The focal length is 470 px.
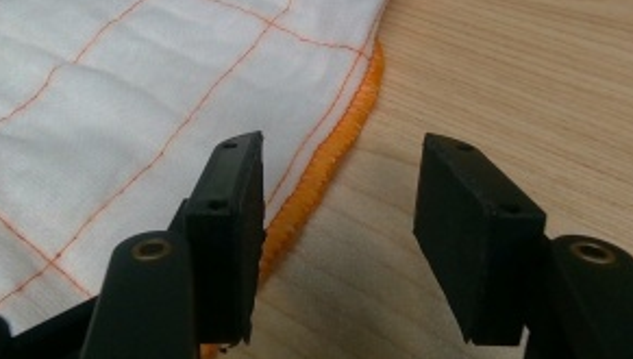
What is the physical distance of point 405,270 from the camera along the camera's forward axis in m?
0.119

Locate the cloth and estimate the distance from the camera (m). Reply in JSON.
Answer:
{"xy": [55, 55], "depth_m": 0.141}

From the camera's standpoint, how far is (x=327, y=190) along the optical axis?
0.422ft

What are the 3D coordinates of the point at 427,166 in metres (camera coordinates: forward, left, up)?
(0.090, -0.021, 0.003)

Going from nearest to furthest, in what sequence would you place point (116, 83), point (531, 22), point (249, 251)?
point (249, 251) → point (116, 83) → point (531, 22)

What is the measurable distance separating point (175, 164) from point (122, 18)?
2.40 inches

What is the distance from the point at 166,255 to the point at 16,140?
0.086 m

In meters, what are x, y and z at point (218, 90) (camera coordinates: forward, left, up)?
(0.132, 0.028, 0.025)

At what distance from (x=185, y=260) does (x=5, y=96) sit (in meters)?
0.105

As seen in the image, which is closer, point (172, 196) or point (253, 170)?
point (253, 170)

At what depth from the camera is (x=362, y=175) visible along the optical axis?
0.430ft

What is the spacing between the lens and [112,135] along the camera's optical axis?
12.4 cm

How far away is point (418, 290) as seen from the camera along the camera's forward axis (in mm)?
117

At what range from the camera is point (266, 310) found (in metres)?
0.114

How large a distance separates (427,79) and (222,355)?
9.8 centimetres

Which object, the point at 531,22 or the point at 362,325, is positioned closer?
the point at 362,325

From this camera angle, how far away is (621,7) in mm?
165

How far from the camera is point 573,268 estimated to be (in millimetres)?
65
